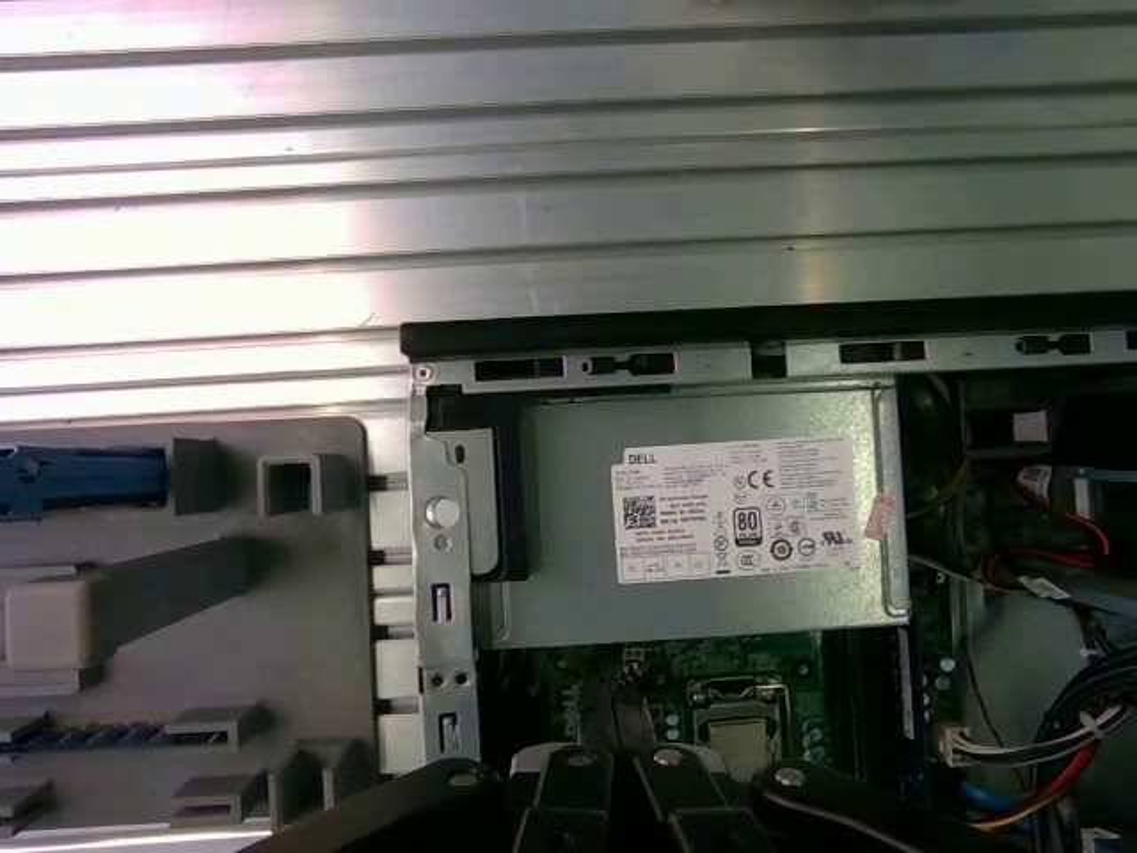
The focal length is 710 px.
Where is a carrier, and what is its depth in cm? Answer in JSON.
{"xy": [80, 477], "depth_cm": 27.3}
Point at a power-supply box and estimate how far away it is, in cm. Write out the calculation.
Position in the image: (702, 516)
Opposite edges: (525, 520), (894, 500)
Span in the image = √((894 − 525)² + (520 − 500)²) = 370 px
Actual span ≈ 11.7 cm
Depth = focal length × actual span / span in the image = 710 × 11.7 / 370 = 22.5 cm
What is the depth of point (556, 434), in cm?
22.0
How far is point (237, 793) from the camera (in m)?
0.343
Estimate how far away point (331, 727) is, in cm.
36.7
